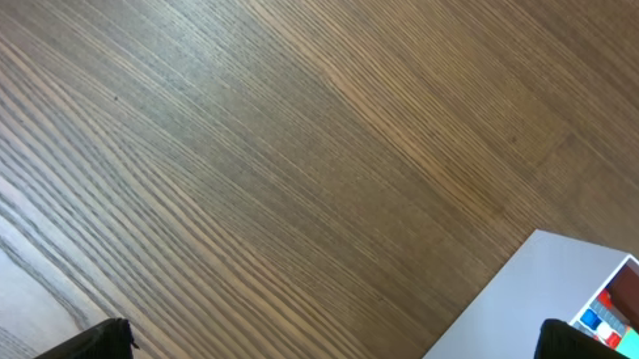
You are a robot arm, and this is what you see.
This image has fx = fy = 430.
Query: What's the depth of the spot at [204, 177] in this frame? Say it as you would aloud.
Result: thirty centimetres
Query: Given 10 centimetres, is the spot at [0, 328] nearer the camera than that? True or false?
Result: false
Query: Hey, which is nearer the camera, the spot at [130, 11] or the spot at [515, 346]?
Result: the spot at [515, 346]
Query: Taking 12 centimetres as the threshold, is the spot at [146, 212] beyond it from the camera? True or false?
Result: true
